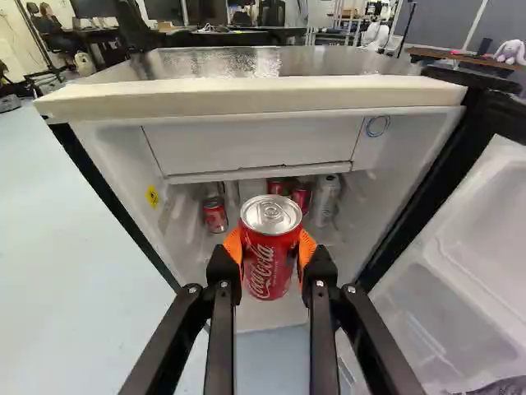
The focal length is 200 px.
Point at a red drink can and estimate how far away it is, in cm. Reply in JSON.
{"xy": [216, 220], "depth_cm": 51.7}
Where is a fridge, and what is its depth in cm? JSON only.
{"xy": [158, 139], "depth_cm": 28.2}
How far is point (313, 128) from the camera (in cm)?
30.3
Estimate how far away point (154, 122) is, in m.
0.194
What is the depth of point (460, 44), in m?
2.131
